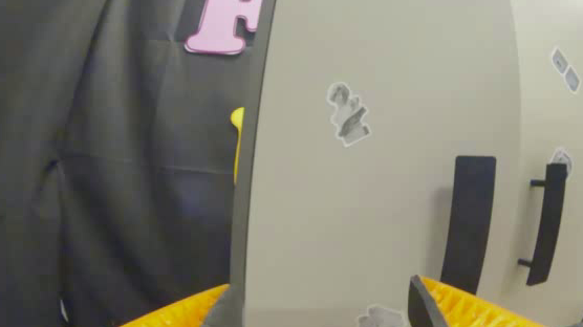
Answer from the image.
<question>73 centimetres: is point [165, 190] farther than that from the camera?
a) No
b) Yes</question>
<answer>b)</answer>
